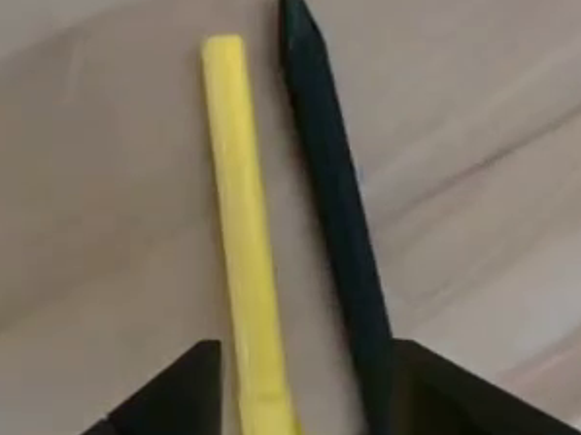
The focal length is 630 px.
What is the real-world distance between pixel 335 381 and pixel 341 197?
4.3cm

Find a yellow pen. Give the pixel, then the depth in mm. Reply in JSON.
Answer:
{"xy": [249, 292], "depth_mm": 132}

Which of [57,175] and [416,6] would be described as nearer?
[57,175]

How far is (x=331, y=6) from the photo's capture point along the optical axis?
0.466 ft

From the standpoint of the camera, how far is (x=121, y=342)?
0.13 meters

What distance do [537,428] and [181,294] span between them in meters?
0.08

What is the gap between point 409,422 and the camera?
0.298ft

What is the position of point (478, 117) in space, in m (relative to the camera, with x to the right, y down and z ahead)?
(0.045, -0.024, 0.156)

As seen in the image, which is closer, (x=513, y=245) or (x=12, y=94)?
(x=12, y=94)

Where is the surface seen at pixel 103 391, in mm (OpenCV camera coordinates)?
(-40, 37, 130)

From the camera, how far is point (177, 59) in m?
0.13

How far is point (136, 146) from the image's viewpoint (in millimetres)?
130

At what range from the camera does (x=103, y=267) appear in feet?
0.42

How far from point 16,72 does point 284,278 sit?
7.0cm

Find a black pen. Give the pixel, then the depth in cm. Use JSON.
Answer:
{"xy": [341, 235], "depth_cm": 14.0}

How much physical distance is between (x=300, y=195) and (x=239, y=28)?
38 mm

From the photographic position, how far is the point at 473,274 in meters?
0.16

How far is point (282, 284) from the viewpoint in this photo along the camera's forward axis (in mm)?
141
